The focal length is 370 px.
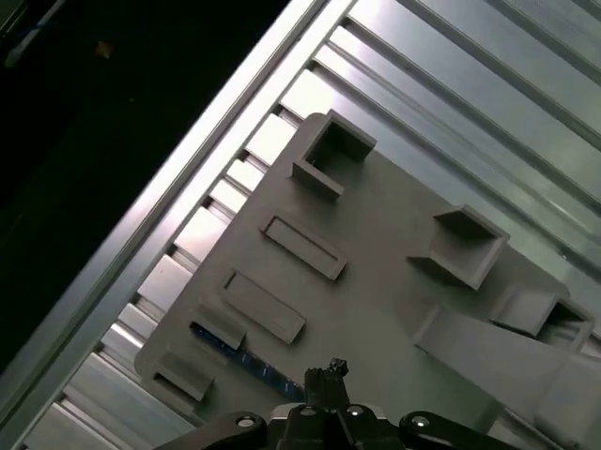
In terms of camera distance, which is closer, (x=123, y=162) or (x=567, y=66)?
(x=567, y=66)

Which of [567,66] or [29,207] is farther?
[29,207]

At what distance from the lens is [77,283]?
241 millimetres

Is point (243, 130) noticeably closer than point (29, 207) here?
Yes

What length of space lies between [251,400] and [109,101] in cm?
103.9

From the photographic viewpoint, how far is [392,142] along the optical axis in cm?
25.4

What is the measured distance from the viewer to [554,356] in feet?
0.415

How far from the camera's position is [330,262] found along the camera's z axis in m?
0.232

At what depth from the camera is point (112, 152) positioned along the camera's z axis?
101.2 cm

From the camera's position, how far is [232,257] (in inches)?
9.45

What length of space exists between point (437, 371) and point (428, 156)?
14.5 centimetres

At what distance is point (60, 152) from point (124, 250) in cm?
96.1

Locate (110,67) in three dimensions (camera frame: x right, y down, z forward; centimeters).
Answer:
(-52.8, -45.4, 103.0)

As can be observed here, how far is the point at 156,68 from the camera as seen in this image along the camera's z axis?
1032 mm

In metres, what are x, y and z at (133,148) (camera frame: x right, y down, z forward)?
(-0.453, -0.224, 1.014)

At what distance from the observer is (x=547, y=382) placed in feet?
0.401

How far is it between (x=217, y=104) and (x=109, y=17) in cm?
105.9
